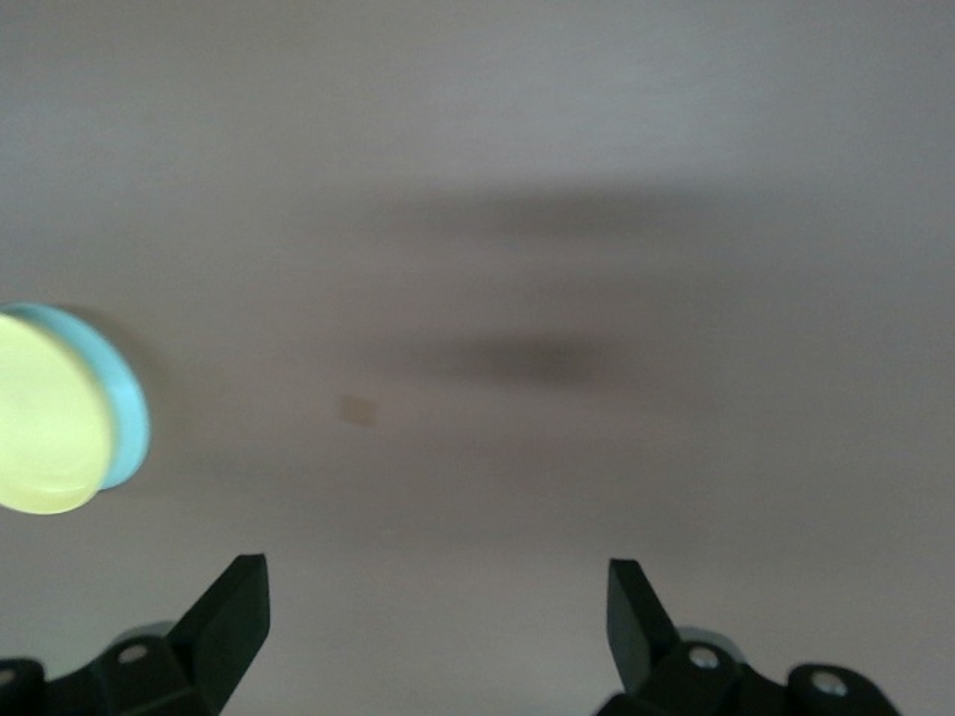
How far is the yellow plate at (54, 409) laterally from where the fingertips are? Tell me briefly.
13.1 inches to the left.
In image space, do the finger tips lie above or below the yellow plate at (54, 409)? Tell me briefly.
The finger tips appear below the yellow plate at (54, 409) in the 2D image.
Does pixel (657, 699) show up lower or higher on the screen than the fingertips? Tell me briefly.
In the picture, pixel (657, 699) appears lower than the fingertips.
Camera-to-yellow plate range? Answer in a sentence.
It's 18.2 inches away.
